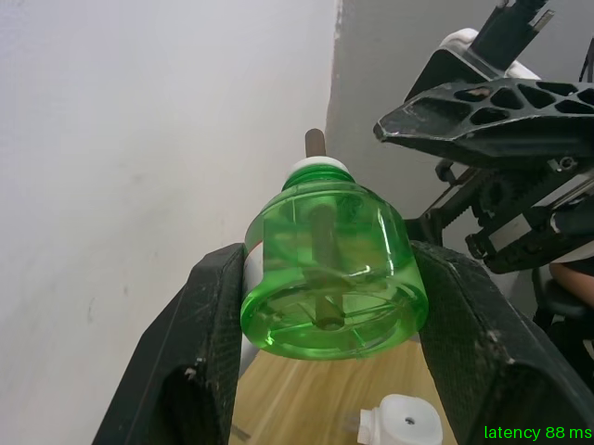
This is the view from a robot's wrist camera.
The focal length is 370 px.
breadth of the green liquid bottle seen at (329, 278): 4 centimetres
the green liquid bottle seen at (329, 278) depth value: 7 centimetres
